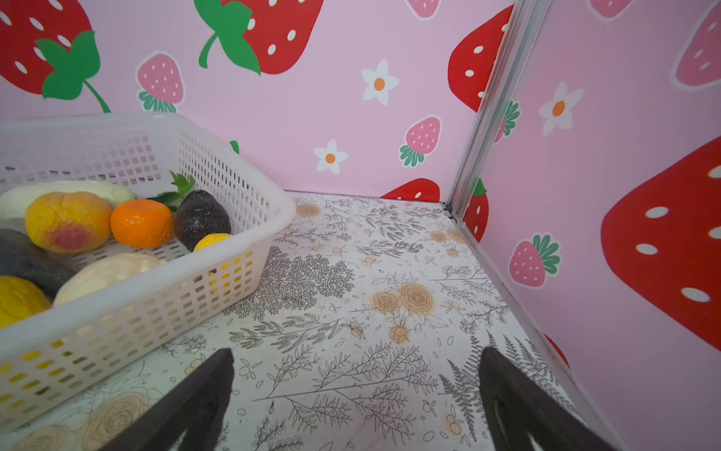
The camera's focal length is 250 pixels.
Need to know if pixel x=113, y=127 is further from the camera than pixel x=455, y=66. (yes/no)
No.
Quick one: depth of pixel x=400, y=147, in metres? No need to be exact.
Around 0.49 metres.
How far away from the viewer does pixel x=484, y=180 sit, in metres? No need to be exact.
Around 0.48 metres.
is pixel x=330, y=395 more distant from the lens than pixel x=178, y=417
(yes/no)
Yes.
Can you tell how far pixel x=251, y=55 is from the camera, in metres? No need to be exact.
Around 0.39 metres.
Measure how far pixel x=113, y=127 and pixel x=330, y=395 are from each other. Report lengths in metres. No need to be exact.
Around 0.44 metres.
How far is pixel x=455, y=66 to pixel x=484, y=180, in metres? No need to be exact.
Around 0.20 metres.
